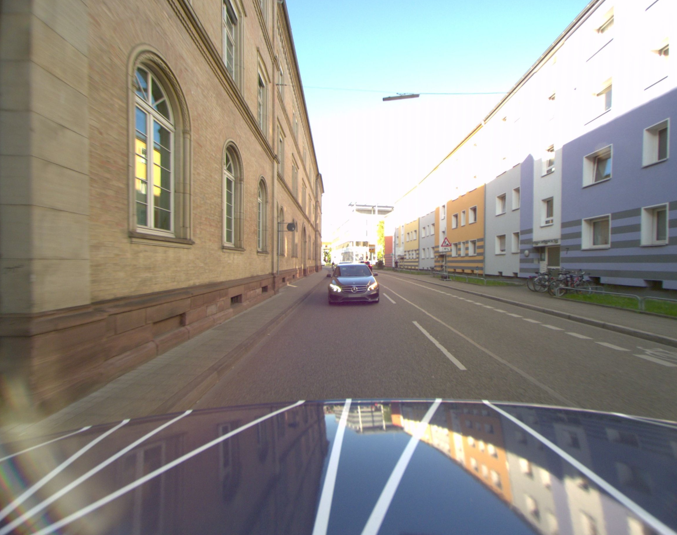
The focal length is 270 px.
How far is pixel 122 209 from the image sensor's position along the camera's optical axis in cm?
360

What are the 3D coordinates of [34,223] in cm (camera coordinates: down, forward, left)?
(-40, 253, 275)

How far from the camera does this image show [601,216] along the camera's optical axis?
34.2 ft

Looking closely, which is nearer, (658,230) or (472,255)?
(658,230)

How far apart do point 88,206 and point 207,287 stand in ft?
9.75

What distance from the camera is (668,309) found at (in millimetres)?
7044

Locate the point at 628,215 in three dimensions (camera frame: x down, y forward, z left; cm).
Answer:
(-192, 936, -1070)

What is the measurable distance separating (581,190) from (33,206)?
16.4m

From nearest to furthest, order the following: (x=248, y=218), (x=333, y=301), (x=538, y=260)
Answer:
(x=248, y=218) → (x=333, y=301) → (x=538, y=260)

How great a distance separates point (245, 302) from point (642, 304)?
12421 millimetres

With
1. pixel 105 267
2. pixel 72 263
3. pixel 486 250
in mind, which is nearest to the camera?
pixel 72 263

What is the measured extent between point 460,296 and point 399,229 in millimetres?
34652

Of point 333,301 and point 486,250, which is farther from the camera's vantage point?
point 486,250

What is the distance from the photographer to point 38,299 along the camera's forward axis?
2.57m

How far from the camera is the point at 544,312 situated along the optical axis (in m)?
8.17

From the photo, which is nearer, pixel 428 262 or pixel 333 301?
pixel 333 301

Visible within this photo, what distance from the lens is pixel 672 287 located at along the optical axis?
26.1ft

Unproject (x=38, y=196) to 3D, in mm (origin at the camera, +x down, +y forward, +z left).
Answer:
(-652, 2555, 2743)

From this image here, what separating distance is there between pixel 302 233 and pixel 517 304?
57.0ft

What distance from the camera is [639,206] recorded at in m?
8.95

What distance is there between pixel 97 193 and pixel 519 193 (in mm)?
19625

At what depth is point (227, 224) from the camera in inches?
307

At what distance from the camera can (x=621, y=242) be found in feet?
31.5
